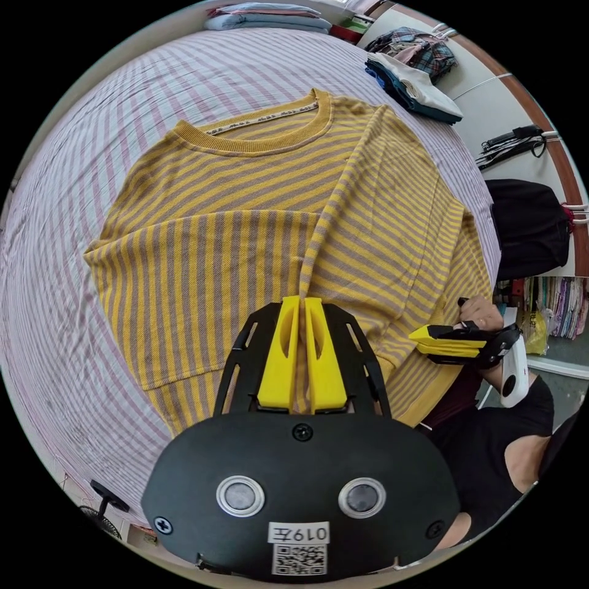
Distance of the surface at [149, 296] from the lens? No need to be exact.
15 cm

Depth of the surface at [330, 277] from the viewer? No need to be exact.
18 cm

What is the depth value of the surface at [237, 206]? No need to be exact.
16 cm

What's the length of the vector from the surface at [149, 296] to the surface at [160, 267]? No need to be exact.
3 cm

